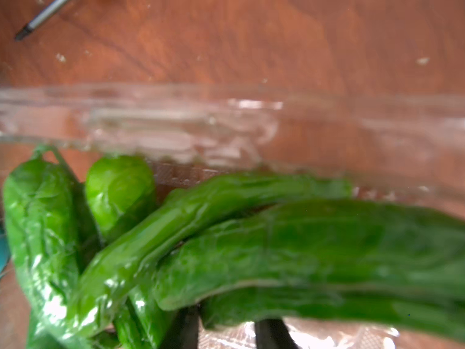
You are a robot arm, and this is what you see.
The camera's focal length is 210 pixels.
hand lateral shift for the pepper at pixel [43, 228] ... Left: 7.9 cm
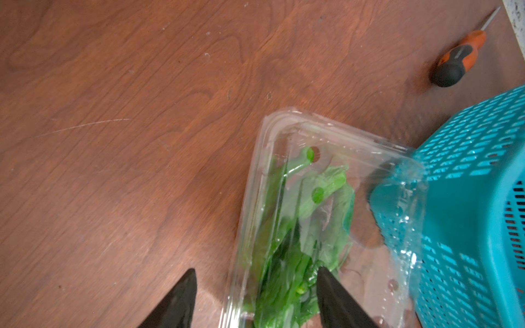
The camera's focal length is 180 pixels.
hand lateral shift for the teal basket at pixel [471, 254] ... Right: 13.7 cm
